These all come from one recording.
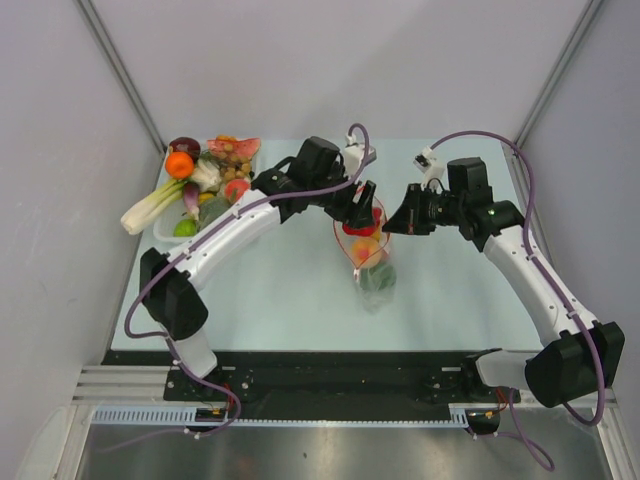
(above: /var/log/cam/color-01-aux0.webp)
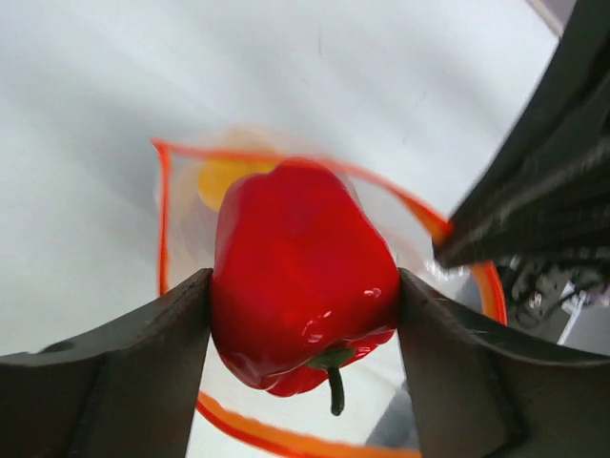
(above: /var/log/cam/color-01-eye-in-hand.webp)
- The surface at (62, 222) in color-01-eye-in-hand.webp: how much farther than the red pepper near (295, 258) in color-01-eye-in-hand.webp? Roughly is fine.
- 20 centimetres
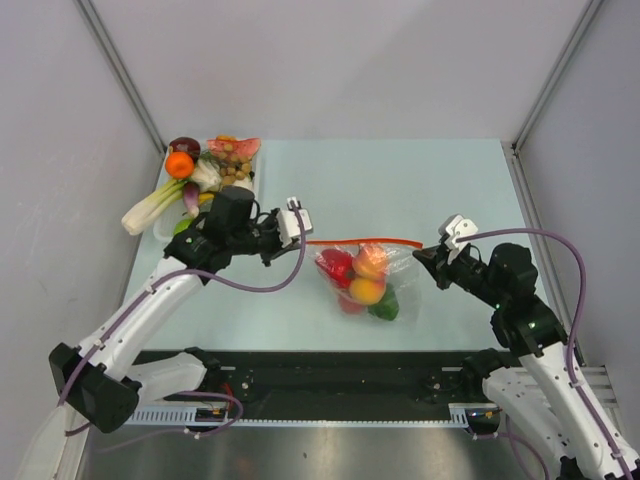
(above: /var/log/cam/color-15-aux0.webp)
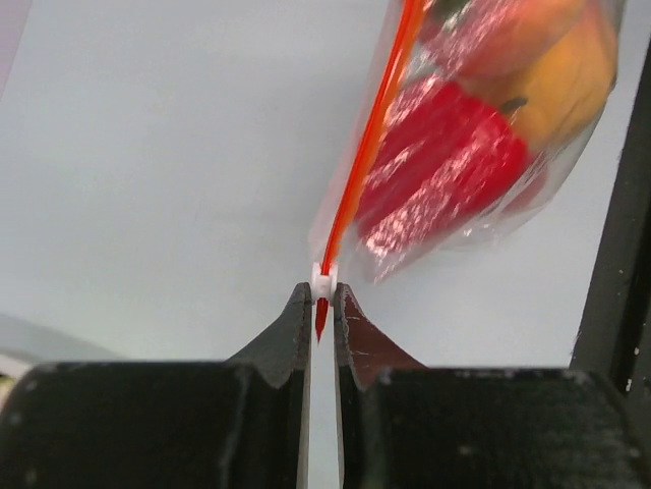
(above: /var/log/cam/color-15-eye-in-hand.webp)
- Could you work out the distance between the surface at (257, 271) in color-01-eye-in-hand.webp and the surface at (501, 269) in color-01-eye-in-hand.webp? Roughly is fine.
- 43 centimetres
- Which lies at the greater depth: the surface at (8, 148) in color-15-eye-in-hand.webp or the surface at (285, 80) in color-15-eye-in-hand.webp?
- The surface at (8, 148) in color-15-eye-in-hand.webp
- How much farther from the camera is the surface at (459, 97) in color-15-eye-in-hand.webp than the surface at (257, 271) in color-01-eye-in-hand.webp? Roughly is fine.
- 5 centimetres
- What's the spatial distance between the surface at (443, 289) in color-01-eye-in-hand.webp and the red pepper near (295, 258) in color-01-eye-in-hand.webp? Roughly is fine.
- 36 centimetres
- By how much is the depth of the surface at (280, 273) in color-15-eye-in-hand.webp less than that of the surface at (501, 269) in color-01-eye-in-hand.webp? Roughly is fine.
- 7 centimetres
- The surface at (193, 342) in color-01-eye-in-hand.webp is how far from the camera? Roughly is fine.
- 12 centimetres
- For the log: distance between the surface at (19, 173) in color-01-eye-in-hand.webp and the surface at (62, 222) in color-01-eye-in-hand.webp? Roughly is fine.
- 5 centimetres
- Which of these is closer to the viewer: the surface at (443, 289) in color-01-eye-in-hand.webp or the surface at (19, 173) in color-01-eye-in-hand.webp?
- The surface at (19, 173) in color-01-eye-in-hand.webp
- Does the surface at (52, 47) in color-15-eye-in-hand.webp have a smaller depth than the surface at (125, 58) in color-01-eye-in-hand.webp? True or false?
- False
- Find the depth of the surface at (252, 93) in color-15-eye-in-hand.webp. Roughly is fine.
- 42 centimetres
